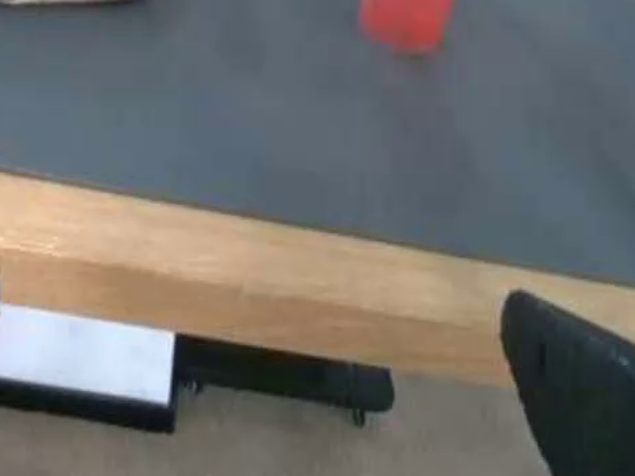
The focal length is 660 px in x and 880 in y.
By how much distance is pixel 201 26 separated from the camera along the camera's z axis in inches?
15.60

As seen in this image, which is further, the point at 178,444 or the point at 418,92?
the point at 178,444

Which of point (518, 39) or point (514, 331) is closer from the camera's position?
point (514, 331)

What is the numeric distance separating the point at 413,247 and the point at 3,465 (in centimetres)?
108.8

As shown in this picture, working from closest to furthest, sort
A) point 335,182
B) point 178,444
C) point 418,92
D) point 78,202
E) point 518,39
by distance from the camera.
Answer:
point 78,202 < point 335,182 < point 418,92 < point 518,39 < point 178,444

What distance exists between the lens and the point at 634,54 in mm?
540

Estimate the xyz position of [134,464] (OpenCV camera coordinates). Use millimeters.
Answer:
(-351, 325, 1210)

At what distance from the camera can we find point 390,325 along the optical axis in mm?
261

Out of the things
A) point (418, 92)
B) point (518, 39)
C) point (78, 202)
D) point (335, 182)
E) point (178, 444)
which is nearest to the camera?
point (78, 202)

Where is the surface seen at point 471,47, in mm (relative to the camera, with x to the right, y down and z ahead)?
(98, -94, 475)

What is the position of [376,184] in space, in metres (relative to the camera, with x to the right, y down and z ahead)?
(0.026, -0.018, 0.321)

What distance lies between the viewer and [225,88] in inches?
13.73

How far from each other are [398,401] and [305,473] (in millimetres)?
296

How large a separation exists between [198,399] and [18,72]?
3.613ft

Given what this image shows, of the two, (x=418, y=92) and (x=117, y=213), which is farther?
(x=418, y=92)

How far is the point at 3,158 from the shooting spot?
0.844 feet

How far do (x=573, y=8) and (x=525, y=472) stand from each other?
3.412 feet

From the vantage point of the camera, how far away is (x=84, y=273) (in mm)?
235

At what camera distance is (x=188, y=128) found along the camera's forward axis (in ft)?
1.022

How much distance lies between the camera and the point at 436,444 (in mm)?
1461

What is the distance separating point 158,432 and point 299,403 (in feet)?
1.028

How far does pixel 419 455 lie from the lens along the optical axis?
1424 millimetres

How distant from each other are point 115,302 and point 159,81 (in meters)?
0.123
